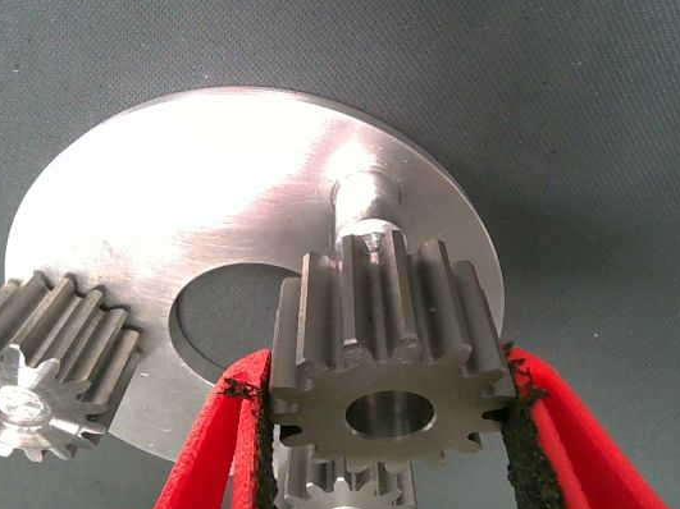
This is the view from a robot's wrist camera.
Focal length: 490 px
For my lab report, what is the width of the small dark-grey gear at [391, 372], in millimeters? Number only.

37

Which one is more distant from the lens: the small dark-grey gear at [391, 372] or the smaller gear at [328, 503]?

smaller gear

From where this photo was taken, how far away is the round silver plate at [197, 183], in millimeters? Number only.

117

